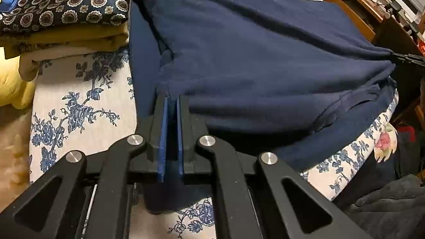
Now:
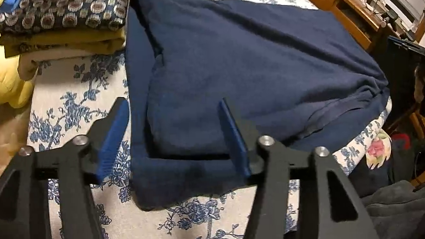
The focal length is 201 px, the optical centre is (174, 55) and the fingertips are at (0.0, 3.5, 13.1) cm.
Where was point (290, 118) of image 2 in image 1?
[301, 112]
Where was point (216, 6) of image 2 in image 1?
out of view
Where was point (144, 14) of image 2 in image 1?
[147, 8]
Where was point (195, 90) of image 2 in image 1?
[202, 85]
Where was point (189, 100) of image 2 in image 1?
[197, 96]
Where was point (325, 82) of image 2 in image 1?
[334, 74]
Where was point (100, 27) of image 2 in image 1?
[101, 22]
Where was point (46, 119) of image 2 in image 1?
[48, 121]
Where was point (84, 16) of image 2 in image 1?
[84, 11]
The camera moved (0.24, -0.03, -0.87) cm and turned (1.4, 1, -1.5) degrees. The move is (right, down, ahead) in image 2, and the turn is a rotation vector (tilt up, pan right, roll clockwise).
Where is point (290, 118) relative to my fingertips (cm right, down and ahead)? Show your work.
Same point in image 1: (301, 112)
Lens distortion: too large to triangulate
Depth by eye: about 18.3 cm
Right of the camera: about 12.5 cm
Down from the camera: about 6.8 cm
From the fingertips = (right, down, depth) - fingertips = (12.5, 6.8, 18.3) - (0.0, 3.5, 13.1) = (12.5, 3.3, 5.2) cm
Would the fingertips close on that exact spot? no
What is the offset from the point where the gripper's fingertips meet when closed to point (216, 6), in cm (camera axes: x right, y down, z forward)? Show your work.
Same point in image 1: out of view, so can't triangulate
Depth by eye: about 30.8 cm
Right of the camera: about 6.7 cm
Down from the camera: about -7.7 cm
From the fingertips = (right, down, depth) - fingertips = (6.7, -7.7, 30.8) - (0.0, 3.5, 13.1) = (6.7, -11.2, 17.7) cm
Would the fingertips close on that exact spot? no
